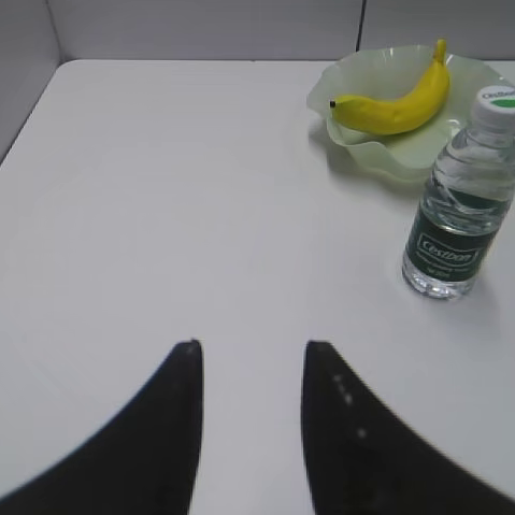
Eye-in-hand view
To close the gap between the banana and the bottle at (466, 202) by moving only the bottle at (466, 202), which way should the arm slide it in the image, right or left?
left
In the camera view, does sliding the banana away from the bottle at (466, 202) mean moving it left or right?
left
